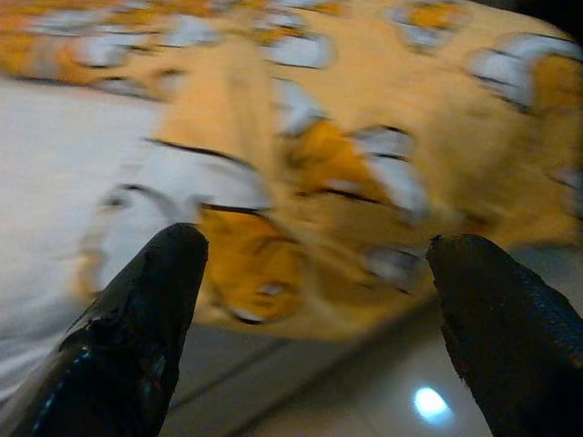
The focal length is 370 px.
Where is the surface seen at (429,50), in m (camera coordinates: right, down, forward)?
(0.224, -0.268, 0.592)

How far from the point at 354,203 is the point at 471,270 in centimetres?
35.2

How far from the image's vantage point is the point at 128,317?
0.207 ft

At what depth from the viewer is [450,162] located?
0.52m

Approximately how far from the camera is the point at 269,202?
402 millimetres

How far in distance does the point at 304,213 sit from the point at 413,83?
268 millimetres

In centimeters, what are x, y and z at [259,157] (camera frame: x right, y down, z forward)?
(-3.4, -6.7, 41.2)

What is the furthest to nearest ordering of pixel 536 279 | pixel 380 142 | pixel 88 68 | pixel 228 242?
1. pixel 88 68
2. pixel 380 142
3. pixel 228 242
4. pixel 536 279

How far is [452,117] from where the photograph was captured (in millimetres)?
520

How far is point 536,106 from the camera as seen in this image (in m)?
0.59

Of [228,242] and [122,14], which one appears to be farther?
[122,14]

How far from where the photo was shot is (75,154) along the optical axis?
46.4 cm

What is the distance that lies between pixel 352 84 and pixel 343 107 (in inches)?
2.46

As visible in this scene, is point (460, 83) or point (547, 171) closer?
point (460, 83)

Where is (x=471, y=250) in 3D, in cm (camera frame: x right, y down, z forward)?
(4.2, 0.8, 8.7)

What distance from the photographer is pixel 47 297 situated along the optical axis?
1.169ft

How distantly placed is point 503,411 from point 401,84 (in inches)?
20.82

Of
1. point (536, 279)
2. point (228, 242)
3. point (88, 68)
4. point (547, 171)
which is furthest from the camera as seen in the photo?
point (547, 171)

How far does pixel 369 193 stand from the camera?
0.43 m

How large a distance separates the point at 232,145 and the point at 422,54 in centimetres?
37.5

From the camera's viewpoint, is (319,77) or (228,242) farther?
(319,77)

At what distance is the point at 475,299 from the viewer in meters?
0.08

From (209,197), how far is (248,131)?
0.09 metres
